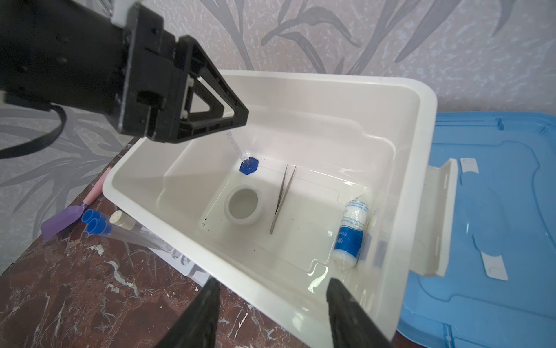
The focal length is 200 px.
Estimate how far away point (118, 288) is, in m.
0.360
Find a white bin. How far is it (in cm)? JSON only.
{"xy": [348, 127], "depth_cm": 26.5}
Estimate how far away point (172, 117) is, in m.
0.129
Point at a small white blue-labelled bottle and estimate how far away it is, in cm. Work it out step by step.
Position in the image: (356, 210)
Edges: (339, 229), (362, 235)
Size in the image = √((362 - 339)² + (235 - 229)²) = 24 px
Physical size ≈ 3.2 cm
Distance from the camera = focal length × physical size / size in the image = 200 × 3.2 / 24 = 26.7 cm
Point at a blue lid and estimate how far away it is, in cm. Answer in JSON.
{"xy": [97, 226], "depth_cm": 22.0}
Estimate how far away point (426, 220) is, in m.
0.157
